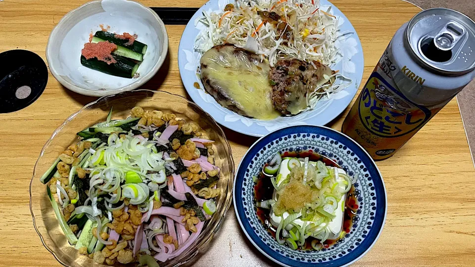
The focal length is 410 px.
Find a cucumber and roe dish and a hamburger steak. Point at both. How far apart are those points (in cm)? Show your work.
Cucumber and roe dish: at (114, 54), depth ≈ 54.0 cm
Hamburger steak: at (238, 80), depth ≈ 48.6 cm
Gap in the image plane ≈ 17.1 cm
Depth gap = 54.0 − 48.6 = 5.4 cm
Total distance = √(gap in the image plane² + depth gap²) = √(17.1² + 5.4²) = 17.9 cm
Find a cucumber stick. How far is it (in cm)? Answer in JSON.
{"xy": [112, 67], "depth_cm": 52.8}
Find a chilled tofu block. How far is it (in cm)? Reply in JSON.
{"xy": [337, 212], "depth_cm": 39.1}
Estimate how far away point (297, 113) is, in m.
0.481
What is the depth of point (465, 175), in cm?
45.8
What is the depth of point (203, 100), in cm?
47.3
